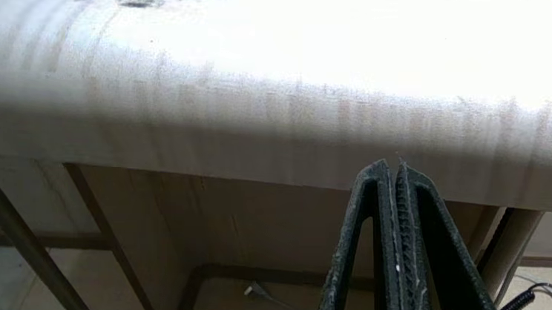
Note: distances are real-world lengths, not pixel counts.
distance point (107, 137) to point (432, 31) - 0.20 m.
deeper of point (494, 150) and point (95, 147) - Point (95, 147).
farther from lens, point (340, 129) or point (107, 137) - Point (107, 137).
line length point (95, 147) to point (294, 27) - 0.14 m.
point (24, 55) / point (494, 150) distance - 0.27 m.
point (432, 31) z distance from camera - 0.27 m.
